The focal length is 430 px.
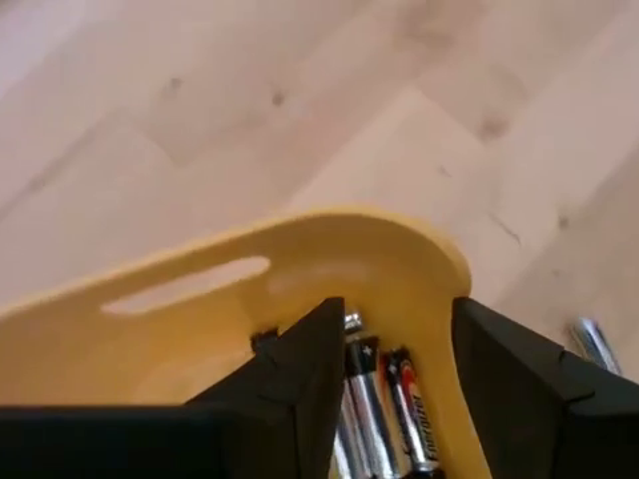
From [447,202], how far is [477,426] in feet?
0.373

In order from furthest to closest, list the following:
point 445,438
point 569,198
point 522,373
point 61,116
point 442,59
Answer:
point 61,116, point 442,59, point 569,198, point 445,438, point 522,373

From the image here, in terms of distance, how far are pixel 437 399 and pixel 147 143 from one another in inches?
6.73

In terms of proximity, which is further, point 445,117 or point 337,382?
point 445,117

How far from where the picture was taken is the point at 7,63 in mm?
233

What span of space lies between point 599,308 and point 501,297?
1.59 inches

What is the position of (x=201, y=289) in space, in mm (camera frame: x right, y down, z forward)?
(-46, 20, 176)

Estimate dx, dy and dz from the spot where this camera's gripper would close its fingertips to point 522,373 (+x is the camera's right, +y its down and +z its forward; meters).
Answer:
(0.012, 0.002, -0.040)

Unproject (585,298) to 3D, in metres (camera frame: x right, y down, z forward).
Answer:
(0.110, 0.024, 0.167)

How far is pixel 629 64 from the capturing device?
0.611ft

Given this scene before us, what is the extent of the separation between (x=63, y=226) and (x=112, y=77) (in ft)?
0.251

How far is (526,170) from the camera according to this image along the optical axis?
18.2 centimetres

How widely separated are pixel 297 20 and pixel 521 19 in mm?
109

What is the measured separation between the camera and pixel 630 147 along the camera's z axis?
178mm

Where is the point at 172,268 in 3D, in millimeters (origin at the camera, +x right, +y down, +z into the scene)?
(-58, 11, 178)

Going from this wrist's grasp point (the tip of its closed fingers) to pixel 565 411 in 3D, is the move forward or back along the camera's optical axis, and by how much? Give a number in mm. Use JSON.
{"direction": "back", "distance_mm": 51}

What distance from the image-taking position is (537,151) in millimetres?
184

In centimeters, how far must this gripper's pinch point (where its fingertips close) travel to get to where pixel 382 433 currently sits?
6.4

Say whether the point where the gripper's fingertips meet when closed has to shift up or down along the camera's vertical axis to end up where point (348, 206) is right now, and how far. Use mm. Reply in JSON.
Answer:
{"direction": "up", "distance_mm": 34}

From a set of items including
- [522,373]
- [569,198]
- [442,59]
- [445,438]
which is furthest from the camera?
[442,59]

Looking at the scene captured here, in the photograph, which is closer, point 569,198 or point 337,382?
point 337,382

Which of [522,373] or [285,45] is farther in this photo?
[285,45]

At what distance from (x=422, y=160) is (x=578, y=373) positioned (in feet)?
0.458

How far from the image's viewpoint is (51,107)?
22.3 centimetres

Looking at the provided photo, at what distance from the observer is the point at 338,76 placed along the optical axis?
0.675 feet

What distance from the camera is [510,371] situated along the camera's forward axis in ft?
0.236

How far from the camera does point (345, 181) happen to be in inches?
7.61
